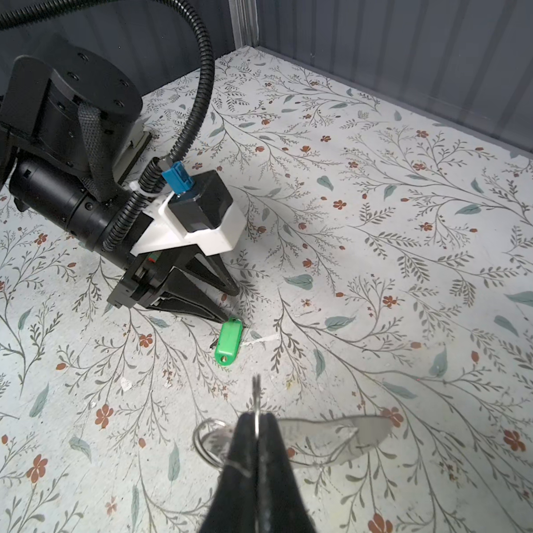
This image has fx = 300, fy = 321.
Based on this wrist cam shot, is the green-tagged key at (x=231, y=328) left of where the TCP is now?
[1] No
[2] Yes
2
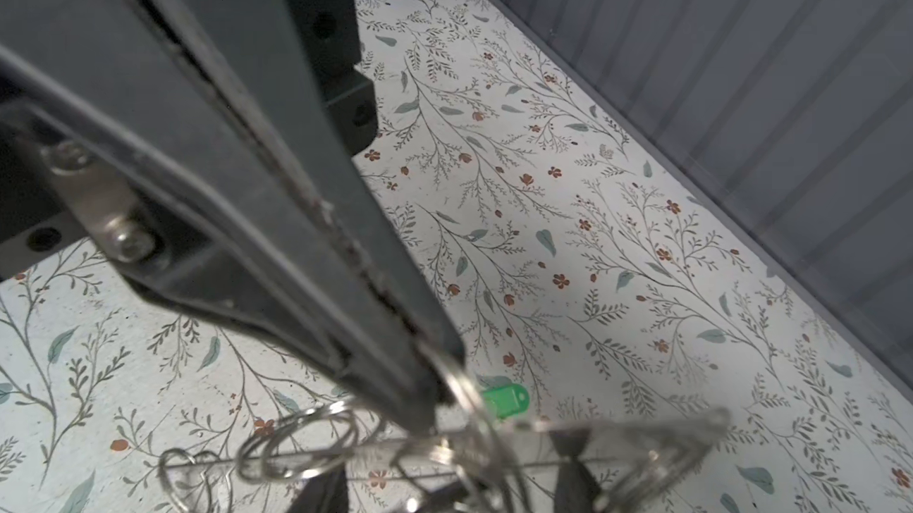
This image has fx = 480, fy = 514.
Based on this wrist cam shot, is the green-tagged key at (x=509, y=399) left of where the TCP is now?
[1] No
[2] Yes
1
